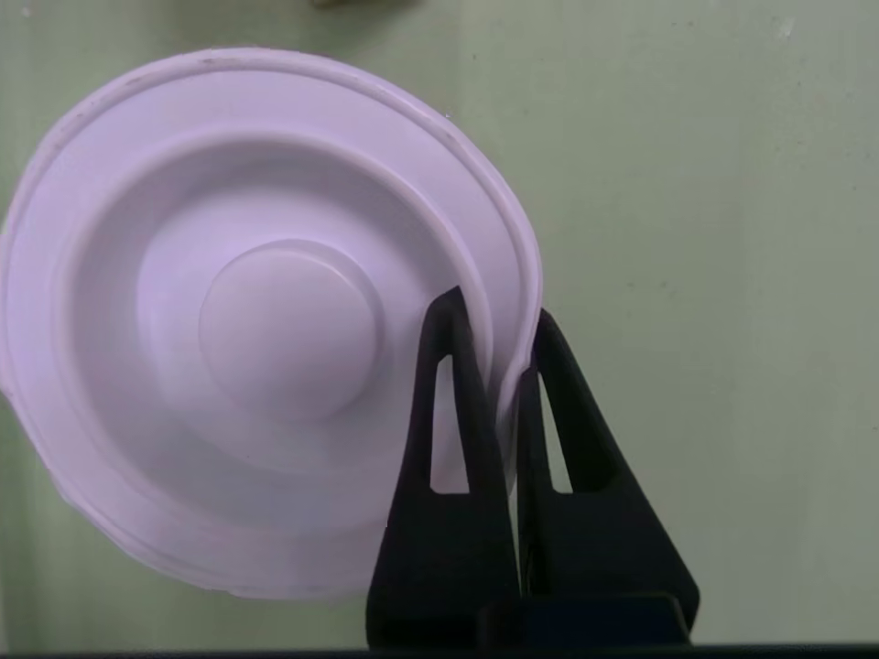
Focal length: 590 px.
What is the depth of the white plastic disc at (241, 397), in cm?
15.0
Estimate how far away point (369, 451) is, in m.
0.17
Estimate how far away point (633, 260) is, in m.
0.14
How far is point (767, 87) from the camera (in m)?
0.13
